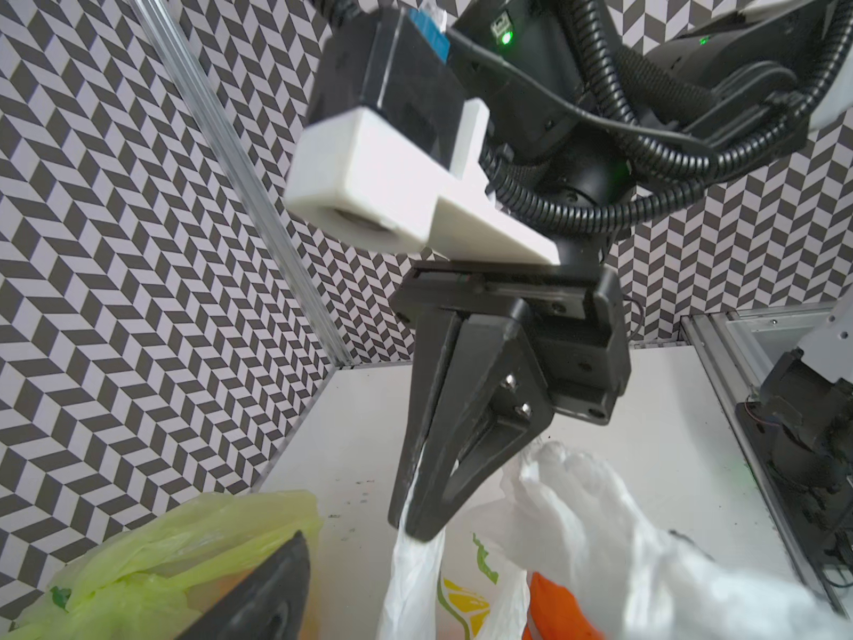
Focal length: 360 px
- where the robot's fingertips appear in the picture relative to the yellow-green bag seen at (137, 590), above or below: Above.
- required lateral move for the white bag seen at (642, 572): Right.
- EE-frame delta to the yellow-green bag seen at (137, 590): Left 25.9 centimeters, down 20.0 centimeters, forward 10.5 centimeters.
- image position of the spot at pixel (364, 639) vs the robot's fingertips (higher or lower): Lower.
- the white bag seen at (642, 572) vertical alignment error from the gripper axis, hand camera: Down 1.7 centimeters.
